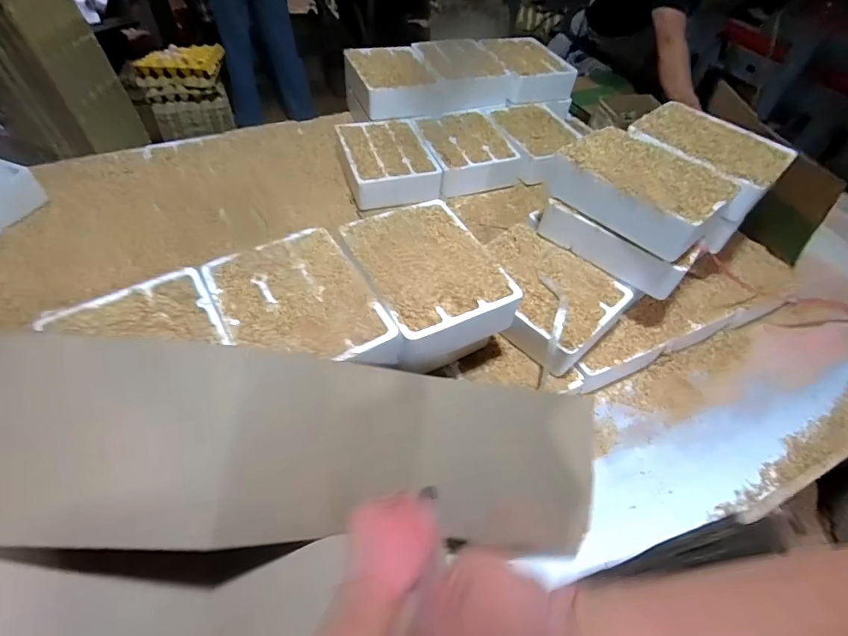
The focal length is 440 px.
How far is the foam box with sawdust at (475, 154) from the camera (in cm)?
103.2
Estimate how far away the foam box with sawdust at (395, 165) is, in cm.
98.7
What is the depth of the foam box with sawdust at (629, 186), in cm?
70.7
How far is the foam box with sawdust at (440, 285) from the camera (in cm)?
65.9
